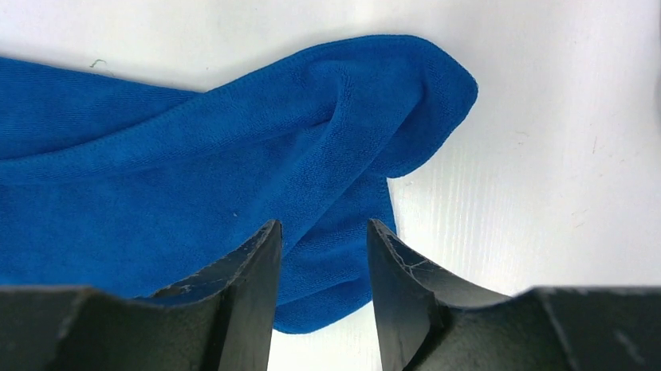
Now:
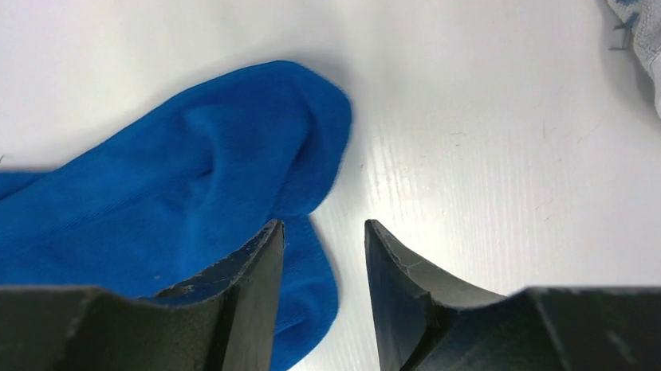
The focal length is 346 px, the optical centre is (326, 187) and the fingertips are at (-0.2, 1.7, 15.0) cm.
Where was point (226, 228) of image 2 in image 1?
[326, 174]
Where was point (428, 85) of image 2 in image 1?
[509, 84]
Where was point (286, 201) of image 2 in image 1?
[381, 161]
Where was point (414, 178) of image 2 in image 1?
[477, 165]
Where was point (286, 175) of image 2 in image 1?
[391, 138]
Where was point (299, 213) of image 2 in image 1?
[386, 176]
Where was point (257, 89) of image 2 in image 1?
[378, 56]
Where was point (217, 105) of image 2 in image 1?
[347, 61]
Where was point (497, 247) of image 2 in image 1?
[531, 243]
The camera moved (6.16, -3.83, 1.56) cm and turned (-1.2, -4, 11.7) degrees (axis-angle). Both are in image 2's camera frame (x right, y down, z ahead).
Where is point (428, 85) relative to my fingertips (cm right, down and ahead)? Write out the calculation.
In image 1: (509, 84)
Lens distortion: small
Corrected for the turn = (509, 84) rotated by (1.2, 4, -11.7) degrees = (515, 33)
Disparity in x = 515 - 428 = 87 px
Pixels from centre = 515 - 326 = 189 px
Depth = (focal length * move right - pixels from centre * move ahead) / disparity = (346 * 6.16 - 189 * 1.56) / 87 = (2131.36 - 294.84) / 87 = 1836.52 / 87 = 21.1 cm
Right of the camera = (x - centre x) * depth / focal length = (428 - 326) * 21.1 / 346 = 6.2 cm
Down from the camera = (y - centre y) * depth / focal length = (85 - 187) * 21.1 / 346 = -6.2 cm
Offset = (right, down, depth) - fingertips = (6.2, -6.2, 21.1) - (-0.2, 1.7, 15.0) = (6.4, -7.9, 6.1) cm
Between the fingers? no
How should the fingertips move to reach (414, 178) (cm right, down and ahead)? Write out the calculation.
In image 1: (477, 165)
Lens distortion: small
Corrected for the turn = (477, 165) rotated by (1.2, 4, -11.7) degrees = (498, 123)
Disparity in x = 498 - 414 = 84 px
Pixels from centre = 498 - 326 = 172 px
Depth = (focal length * move right - pixels from centre * move ahead) / disparity = (346 * 6.16 - 172 * 1.56) / 84 = (2131.36 - 268.32) / 84 = 1863.04 / 84 = 22.2 cm
Right of the camera = (x - centre x) * depth / focal length = (414 - 326) * 22.2 / 346 = 5.6 cm
Down from the camera = (y - centre y) * depth / focal length = (178 - 187) * 22.2 / 346 = -0.6 cm
Offset = (right, down, depth) - fingertips = (5.6, -0.6, 22.2) - (-0.2, 1.7, 15.0) = (5.8, -2.3, 7.2) cm
Between the fingers? no
